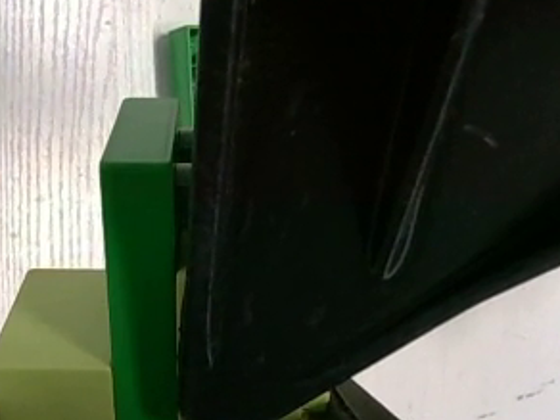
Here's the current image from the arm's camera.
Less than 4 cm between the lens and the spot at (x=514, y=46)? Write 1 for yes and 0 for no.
0
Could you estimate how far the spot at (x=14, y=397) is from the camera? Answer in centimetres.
About 10.8 cm from the camera.
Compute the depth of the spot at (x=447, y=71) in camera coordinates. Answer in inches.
Roughly 3.1 in.
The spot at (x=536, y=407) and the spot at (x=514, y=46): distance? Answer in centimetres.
Close to 45.0 cm.
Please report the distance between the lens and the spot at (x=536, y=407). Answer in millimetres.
That's 484 mm.
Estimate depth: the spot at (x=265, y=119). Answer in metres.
About 0.083 m.
